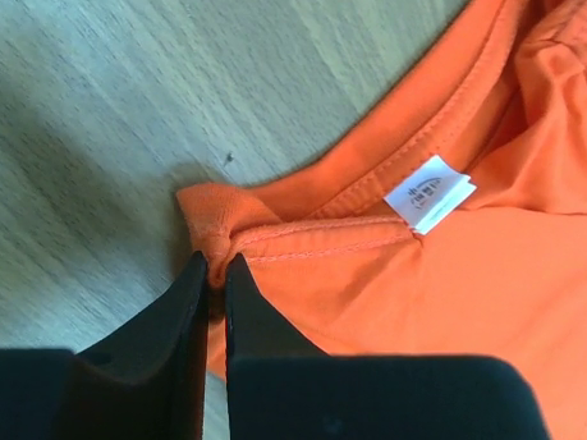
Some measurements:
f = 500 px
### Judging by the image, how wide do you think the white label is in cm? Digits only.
2

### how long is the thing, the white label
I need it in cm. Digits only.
3

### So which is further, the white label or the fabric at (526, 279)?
fabric

